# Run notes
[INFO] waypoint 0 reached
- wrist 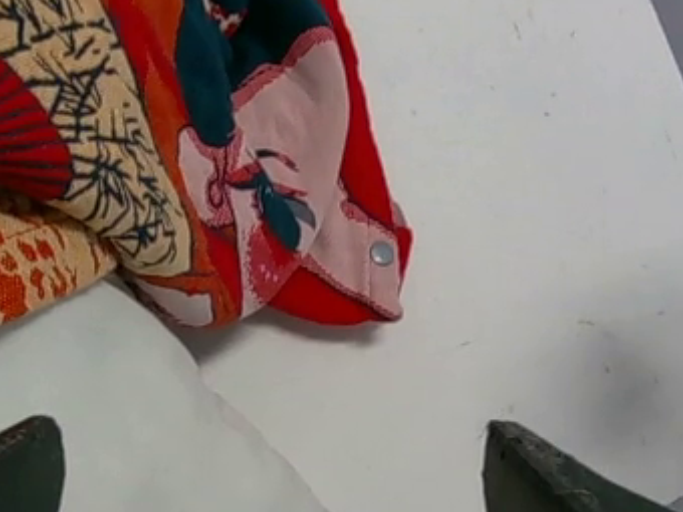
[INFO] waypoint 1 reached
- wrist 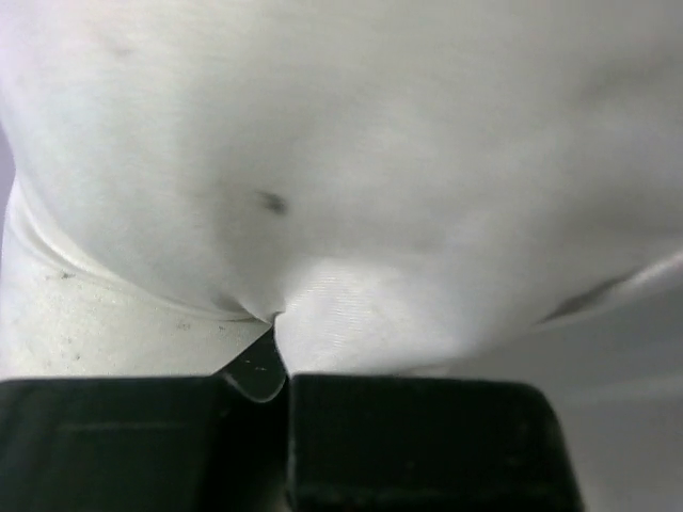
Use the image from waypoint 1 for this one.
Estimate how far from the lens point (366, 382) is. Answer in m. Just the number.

0.035

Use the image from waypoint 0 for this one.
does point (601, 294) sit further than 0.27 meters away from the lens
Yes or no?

Yes.

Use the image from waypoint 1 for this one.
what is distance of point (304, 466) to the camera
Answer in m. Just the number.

0.031

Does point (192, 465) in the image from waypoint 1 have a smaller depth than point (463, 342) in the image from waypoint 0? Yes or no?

Yes.

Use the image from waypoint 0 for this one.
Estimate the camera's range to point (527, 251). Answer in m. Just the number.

0.560

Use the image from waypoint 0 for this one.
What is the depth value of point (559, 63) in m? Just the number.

0.646

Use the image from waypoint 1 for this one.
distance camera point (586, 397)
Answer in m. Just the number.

0.182

